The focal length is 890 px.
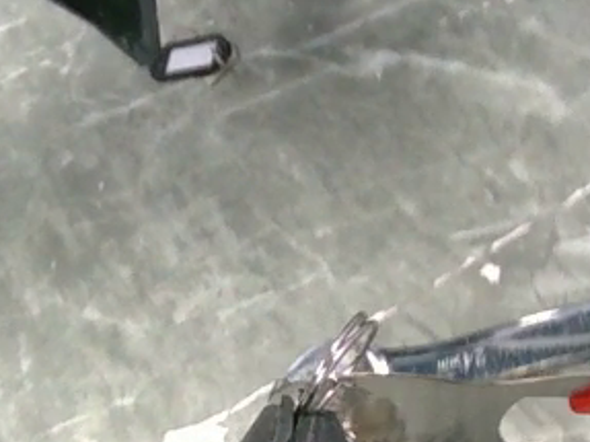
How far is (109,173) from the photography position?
0.445 metres

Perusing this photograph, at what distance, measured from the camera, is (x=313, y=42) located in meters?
0.423

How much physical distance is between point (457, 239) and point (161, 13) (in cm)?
23.1

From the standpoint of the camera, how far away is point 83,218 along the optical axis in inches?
17.30

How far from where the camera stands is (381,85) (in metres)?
0.391

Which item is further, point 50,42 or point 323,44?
point 50,42

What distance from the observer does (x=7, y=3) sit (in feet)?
1.854

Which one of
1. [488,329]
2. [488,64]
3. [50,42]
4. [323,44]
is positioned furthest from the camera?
[50,42]

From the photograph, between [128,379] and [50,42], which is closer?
[128,379]

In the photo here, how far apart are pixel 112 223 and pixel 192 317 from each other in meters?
0.078

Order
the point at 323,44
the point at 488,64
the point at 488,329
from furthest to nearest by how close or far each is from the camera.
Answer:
the point at 323,44 > the point at 488,64 > the point at 488,329

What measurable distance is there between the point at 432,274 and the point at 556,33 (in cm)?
11.2

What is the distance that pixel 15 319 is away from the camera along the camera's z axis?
428 mm

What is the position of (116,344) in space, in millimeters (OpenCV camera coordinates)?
(-78, 54, 390)

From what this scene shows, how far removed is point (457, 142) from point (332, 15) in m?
0.105

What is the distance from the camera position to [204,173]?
1.362 feet

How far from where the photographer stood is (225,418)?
345 millimetres

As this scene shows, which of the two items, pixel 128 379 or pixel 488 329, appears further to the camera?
pixel 128 379

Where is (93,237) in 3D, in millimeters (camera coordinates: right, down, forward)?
(-95, 9, 429)

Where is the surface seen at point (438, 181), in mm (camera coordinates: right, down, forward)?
(57, -15, 352)

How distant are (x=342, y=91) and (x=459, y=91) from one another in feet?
0.183

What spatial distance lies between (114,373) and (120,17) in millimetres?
149

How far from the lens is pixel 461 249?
13.10 inches
